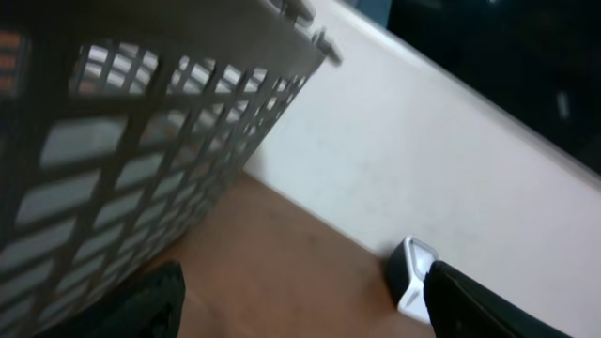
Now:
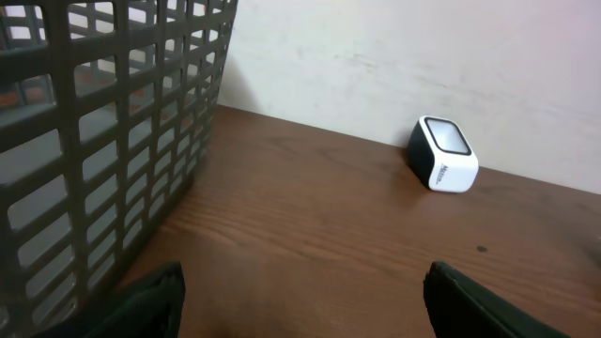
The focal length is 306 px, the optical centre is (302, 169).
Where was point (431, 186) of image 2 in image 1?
[400, 307]
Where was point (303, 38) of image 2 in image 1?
[326, 135]
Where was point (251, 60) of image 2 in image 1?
[274, 136]
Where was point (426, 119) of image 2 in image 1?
[412, 240]
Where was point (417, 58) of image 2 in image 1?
[417, 185]
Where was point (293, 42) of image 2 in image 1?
[316, 135]
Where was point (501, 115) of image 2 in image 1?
[478, 258]
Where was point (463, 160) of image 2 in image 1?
hidden
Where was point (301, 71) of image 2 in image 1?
[315, 161]
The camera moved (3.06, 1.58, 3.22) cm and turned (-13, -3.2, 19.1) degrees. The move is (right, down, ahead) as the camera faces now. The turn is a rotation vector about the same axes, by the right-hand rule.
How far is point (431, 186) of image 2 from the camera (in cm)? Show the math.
Match in image 1: (400, 307)
Lens distortion: small
Corrected for the turn = (400, 307) rotated by (13, 3.2, -19.1) degrees = (440, 193)
Shift in x = 440 - 431 = 9 px, too small to triangulate
Estimated depth ≈ 50.7 cm
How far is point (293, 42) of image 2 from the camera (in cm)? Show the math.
Match in image 1: (316, 135)
Lens distortion: small
Corrected for the turn = (316, 135) rotated by (13, 3.2, -19.1) degrees = (310, 57)
Shift in x = 310 - 293 = 17 px
Pixels from centre = 310 - 302 = 8 px
Depth = (focal length · move right - pixels from centre · move ahead) / shift = (306 · 3.06 - 8 · 3.22) / 17 = (936.36 - 25.76) / 17 = 910.6 / 17 = 53.6 cm
